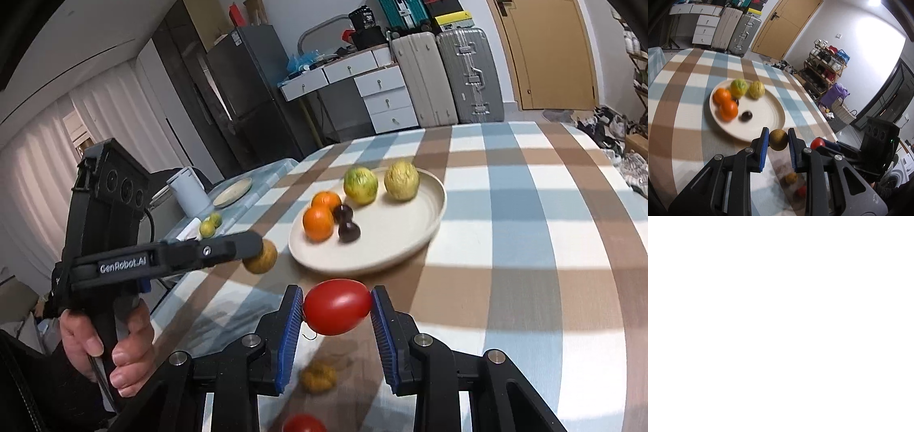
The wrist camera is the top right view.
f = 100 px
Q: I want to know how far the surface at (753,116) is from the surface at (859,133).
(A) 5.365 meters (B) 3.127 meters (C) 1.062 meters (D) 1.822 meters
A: B
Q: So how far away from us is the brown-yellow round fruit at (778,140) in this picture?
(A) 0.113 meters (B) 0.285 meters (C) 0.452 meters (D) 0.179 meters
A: A
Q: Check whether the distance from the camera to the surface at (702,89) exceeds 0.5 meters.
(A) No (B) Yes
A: A
